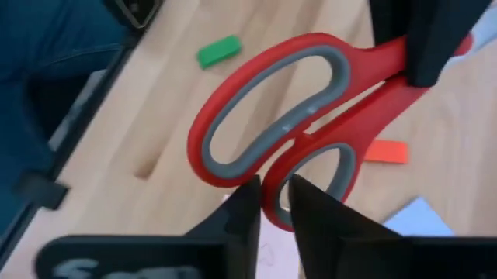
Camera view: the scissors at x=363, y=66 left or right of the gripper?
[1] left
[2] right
[2] right
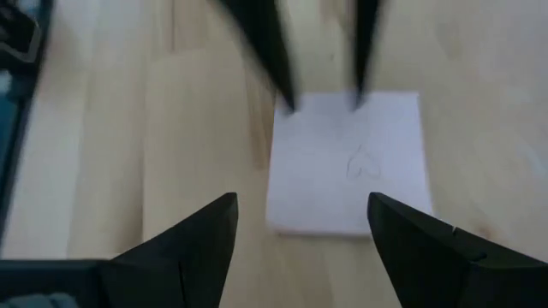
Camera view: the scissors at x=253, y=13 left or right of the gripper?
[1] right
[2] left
[2] left
